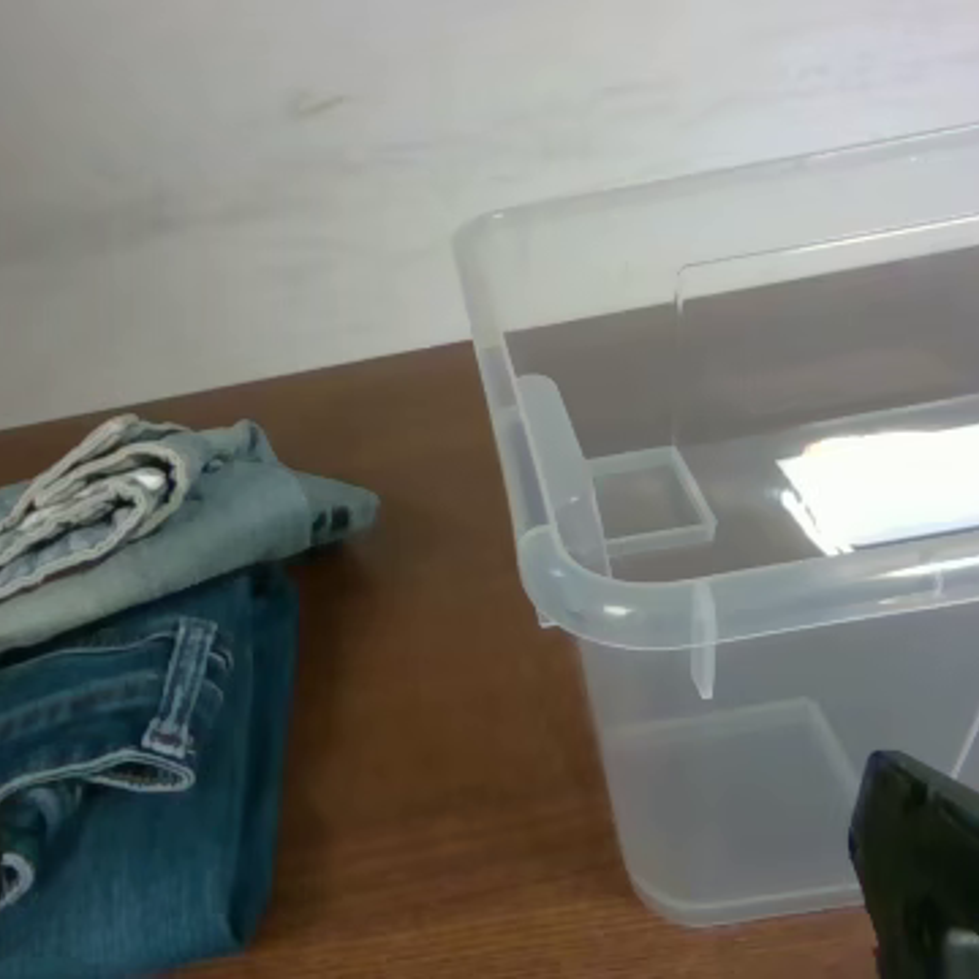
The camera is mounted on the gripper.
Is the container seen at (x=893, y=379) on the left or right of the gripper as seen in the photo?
Right
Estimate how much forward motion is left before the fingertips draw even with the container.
13.8 in
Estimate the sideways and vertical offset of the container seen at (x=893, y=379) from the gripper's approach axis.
Right by 9.1 in / down by 2.8 in
